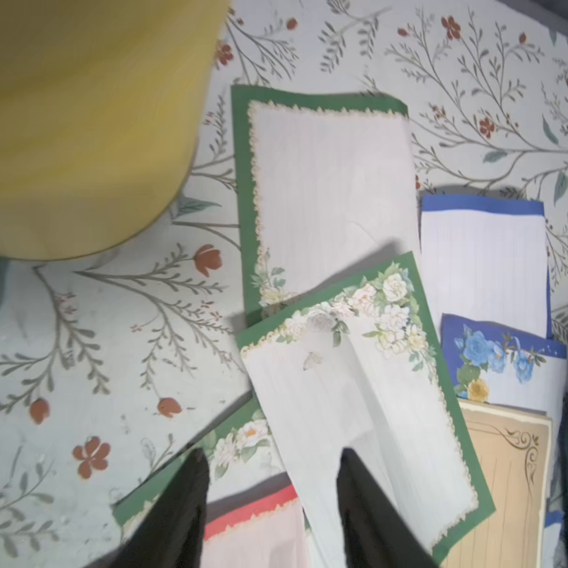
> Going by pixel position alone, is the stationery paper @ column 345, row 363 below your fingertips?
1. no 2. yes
1
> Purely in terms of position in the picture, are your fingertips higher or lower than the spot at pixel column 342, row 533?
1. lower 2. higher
2
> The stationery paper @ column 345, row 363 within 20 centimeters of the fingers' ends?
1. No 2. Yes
2
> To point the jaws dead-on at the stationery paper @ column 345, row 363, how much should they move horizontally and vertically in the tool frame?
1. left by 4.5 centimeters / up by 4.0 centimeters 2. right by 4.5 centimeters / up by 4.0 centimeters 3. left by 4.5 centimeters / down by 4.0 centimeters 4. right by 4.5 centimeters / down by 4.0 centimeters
4
